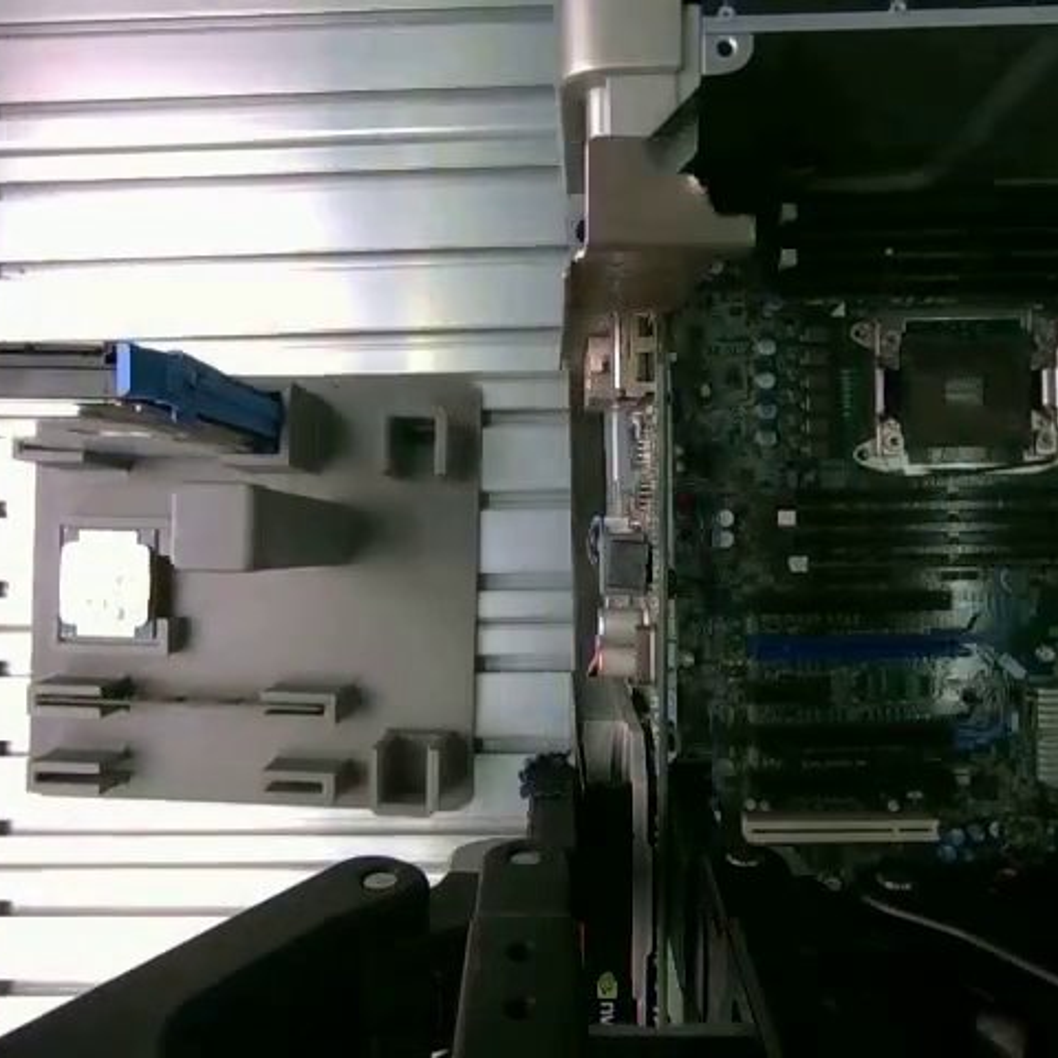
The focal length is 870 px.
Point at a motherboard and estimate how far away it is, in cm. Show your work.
Pixel: (975, 574)
Opposite edges: (972, 305), (972, 860)
Apparent size = 860 - 305 = 555 px
Physical size ≈ 25.6 cm
Distance = focal length × physical size / apparent size = 870 × 25.6 / 555 = 40.1 cm
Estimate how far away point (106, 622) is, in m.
0.409
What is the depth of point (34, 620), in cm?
42.7
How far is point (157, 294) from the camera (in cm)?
43.2
